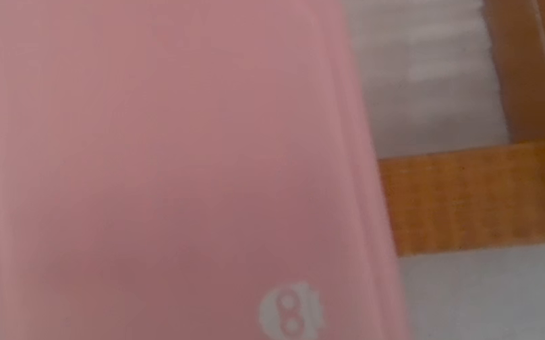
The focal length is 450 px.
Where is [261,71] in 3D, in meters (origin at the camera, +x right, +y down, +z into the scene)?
(-0.003, -0.018, 0.091)

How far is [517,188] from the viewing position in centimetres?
9.9

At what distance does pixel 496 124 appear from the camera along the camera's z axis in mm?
122

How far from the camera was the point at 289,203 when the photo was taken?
3.39 inches

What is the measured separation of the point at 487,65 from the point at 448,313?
59 millimetres

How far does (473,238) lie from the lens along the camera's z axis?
98 millimetres

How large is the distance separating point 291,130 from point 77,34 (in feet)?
0.155

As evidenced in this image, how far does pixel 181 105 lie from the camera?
0.089 meters

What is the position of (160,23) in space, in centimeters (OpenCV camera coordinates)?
(-2.3, -2.8, 9.2)

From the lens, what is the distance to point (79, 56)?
3.51 inches

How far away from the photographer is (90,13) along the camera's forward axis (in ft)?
0.299

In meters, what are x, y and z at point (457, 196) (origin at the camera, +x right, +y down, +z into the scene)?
(0.037, 0.005, 0.099)

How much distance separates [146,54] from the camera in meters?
0.090

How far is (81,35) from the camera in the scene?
0.090 metres
